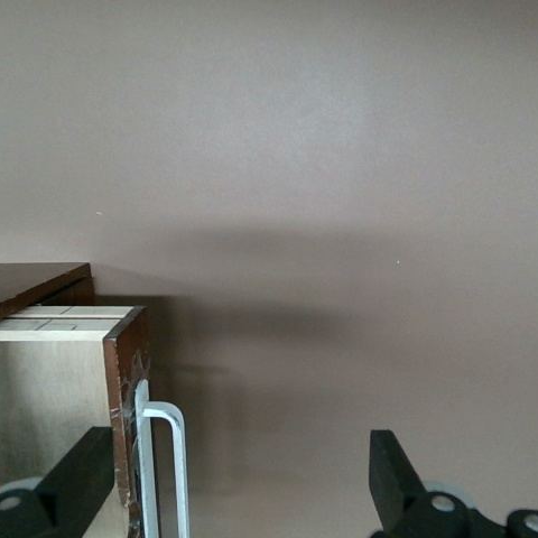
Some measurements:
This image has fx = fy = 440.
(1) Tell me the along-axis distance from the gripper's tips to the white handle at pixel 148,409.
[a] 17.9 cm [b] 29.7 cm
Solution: [a]
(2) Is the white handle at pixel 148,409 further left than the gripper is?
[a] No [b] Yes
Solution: [b]
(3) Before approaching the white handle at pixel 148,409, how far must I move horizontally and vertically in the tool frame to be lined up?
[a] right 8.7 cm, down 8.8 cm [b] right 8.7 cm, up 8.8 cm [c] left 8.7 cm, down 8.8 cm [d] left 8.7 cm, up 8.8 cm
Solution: [c]
